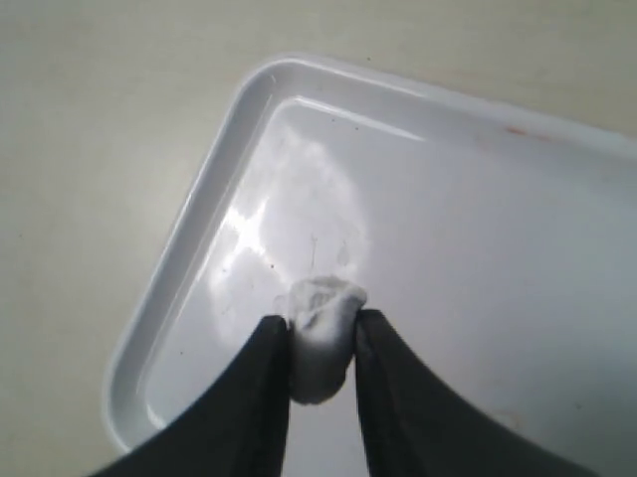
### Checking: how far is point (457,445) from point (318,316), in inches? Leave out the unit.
2

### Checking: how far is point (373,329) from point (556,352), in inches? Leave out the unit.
3

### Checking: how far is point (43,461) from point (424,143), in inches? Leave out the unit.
10

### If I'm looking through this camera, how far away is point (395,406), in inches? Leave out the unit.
3

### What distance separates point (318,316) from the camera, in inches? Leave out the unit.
4

